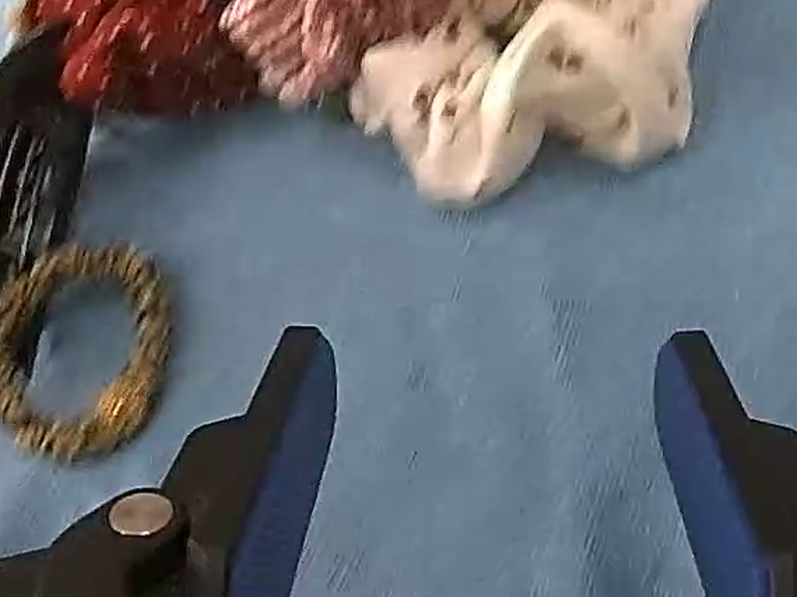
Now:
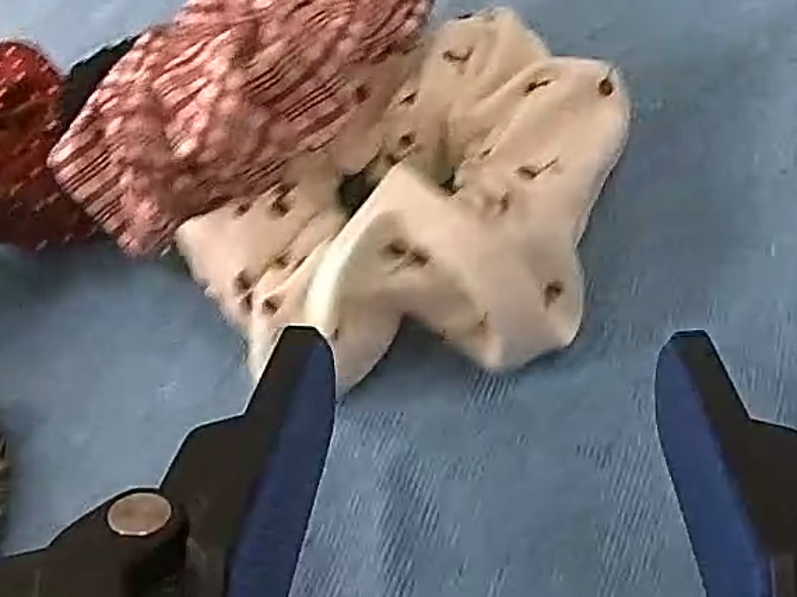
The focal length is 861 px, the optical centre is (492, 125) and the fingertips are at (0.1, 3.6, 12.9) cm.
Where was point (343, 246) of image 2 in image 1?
[510, 61]
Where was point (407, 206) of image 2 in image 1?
[565, 21]
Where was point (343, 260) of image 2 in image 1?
[515, 69]
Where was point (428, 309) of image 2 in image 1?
[575, 112]
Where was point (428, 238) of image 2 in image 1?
[584, 42]
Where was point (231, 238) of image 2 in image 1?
[411, 61]
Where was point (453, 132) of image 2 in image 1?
out of view
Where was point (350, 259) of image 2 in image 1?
[521, 67]
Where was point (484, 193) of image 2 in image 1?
[616, 20]
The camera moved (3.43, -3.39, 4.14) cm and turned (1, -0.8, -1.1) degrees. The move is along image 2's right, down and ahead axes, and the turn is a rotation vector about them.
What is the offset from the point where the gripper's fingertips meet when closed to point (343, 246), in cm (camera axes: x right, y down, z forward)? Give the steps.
Match in image 1: (510, 61)
Lens distortion: small
Corrected for the turn = (510, 61) rotated by (-1, 0.8, 1.1) degrees = (523, 77)
Parallax in x = 523 − 343 = 180 px
Pixels from centre = 523 − 492 = 31 px
Depth = (focal length × move right − pixels from centre × move ahead) / parallax = (861 × 3.43 − 31 × 4.14) / 180 = (2953.23 − 128.34) / 180 = 2824.89 / 180 = 15.7 cm
Right of the camera = (x − centre x) × depth / focal length = (343 − 492) × 15.7 / 861 = -2.7 cm
Down from the camera = (y − centre y) × depth / focal length = (246 − 125) × 15.7 / 861 = 2.2 cm
Offset = (right, down, depth) − fingertips = (-2.7, 2.2, 15.7) − (0.1, 3.6, 12.9) = (-2.8, -1.4, 2.8) cm
If I closed now, would that point be between the fingertips? no
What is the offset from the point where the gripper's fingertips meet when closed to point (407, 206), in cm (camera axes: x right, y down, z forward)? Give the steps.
Match in image 1: (565, 21)
Lens distortion: small
Corrected for the turn = (565, 21) rotated by (-1, 0.8, 1.1) degrees = (579, 38)
Parallax in x = 579 − 407 = 172 px
Pixels from centre = 579 − 492 = 87 px
Depth = (focal length × move right − pixels from centre × move ahead) / parallax = (861 × 3.43 − 87 × 4.14) / 172 = (2953.23 − 360.18) / 172 = 2593.05 / 172 = 15.1 cm
Right of the camera = (x − centre x) × depth / focal length = (407 − 492) × 15.1 / 861 = -1.5 cm
Down from the camera = (y − centre y) × depth / focal length = (206 − 125) × 15.1 / 861 = 1.4 cm
Offset = (right, down, depth) − fingertips = (-1.5, 1.4, 15.1) − (0.1, 3.6, 12.9) = (-1.6, -2.2, 2.2) cm
If I closed now, would that point be between the fingertips? no
